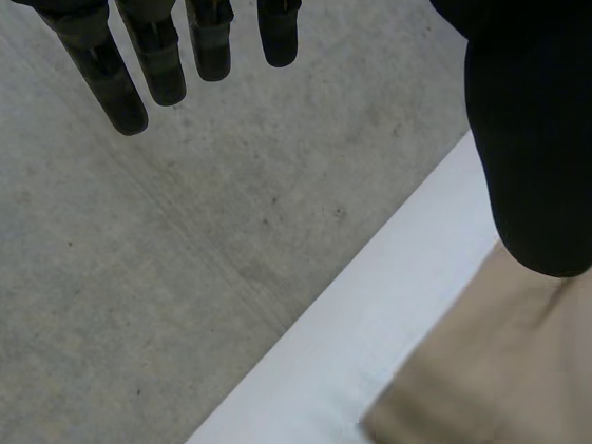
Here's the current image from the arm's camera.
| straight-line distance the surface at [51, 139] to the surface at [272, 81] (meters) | 0.36 |
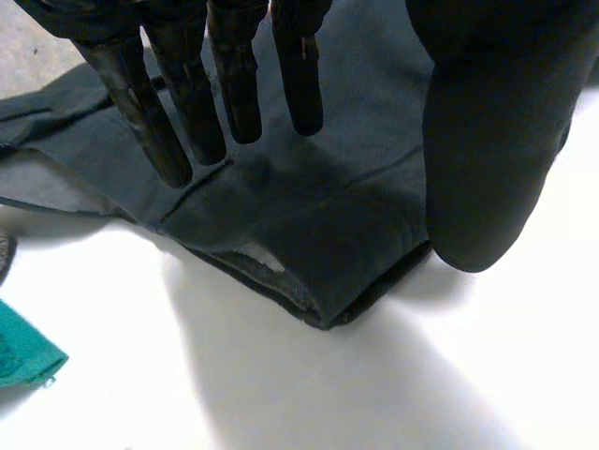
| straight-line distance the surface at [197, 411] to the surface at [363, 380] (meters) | 0.12 |
